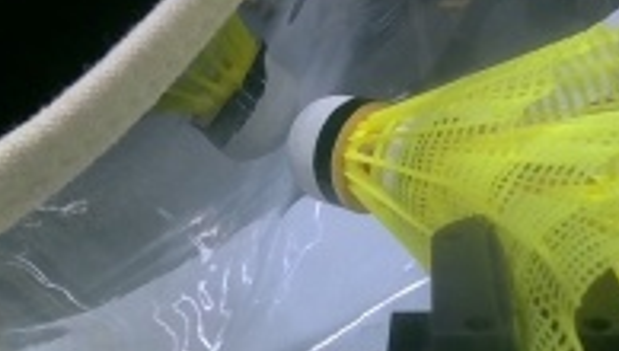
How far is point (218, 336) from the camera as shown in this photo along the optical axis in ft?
0.97

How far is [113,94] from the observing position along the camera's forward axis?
9.3cm

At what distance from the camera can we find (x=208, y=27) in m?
0.10

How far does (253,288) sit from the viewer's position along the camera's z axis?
12.20 inches

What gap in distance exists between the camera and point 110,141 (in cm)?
9.4

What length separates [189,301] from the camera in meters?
0.31

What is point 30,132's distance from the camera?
3.43 inches

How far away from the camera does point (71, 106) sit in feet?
0.29
